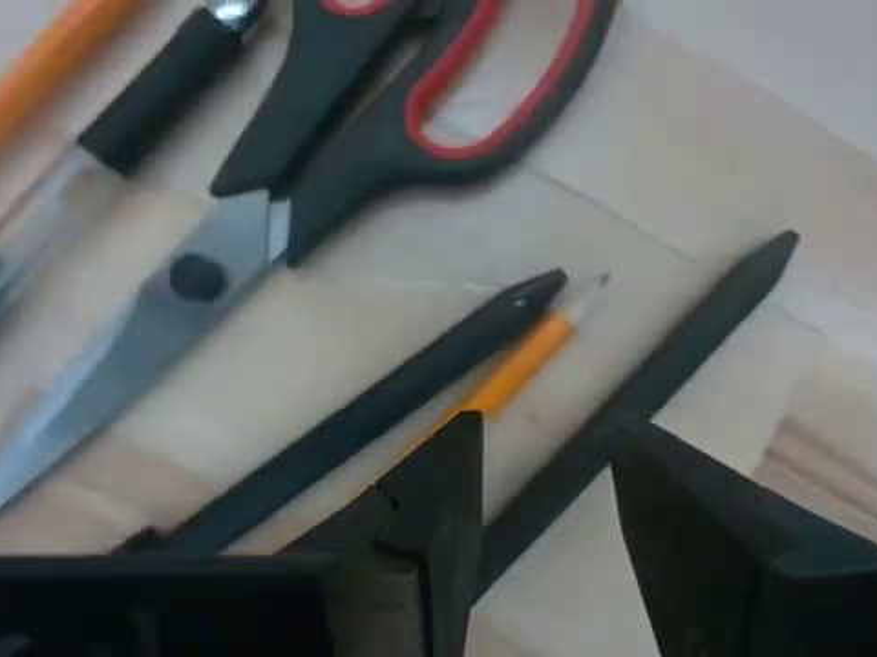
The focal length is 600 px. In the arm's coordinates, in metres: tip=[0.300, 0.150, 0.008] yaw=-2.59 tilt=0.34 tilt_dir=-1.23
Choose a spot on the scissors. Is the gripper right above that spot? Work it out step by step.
Scissors: at (315, 165)
Going straight down, the gripper lands at: (534, 413)
Error right in the image ~ -0.047 m
Error up in the image ~ 0.054 m
Image right, in the arm's axes = (cos(yaw), sin(yaw)) = (cos(-2.59), sin(-2.59)) = (-0.852, -0.524)
Image up, in the arm's axes = (-sin(yaw), cos(yaw)) = (0.524, -0.852)
Move = error right * image right + error up * image up = -0.047 * (-0.852, -0.524) + 0.054 * (0.524, -0.852) = (0.068, -0.021) m
New position = tip + move = (0.300, 0.150) + (0.068, -0.021) = (0.368, 0.129) m
Length of the move = sqrt(0.068**2 + (-0.021)**2) = 0.071 m
Lined up (within 0.02 m)? 0.071 >= 0.02, so no
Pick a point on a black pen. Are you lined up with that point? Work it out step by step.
Black pen: at (713, 320)
Going straight down, the gripper lands at: (534, 413)
Error right in the image ~ 0.040 m
Error up in the image ~ 0.021 m
Image right, in the arm's axes = (cos(yaw), sin(yaw)) = (cos(-2.59), sin(-2.59)) = (-0.852, -0.524)
Image up, in the arm's axes = (-sin(yaw), cos(yaw)) = (0.524, -0.852)
Move = error right * image right + error up * image up = 0.040 * (-0.852, -0.524) + 0.021 * (0.524, -0.852) = (-0.023, -0.039) m
New position = tip + move = (0.300, 0.150) + (-0.023, -0.039) = (0.277, 0.111) m
Length of the move = sqrt((-0.023)**2 + (-0.039)**2) = 0.045 m
Lined up (within 0.02 m)? 0.045 >= 0.02, so no
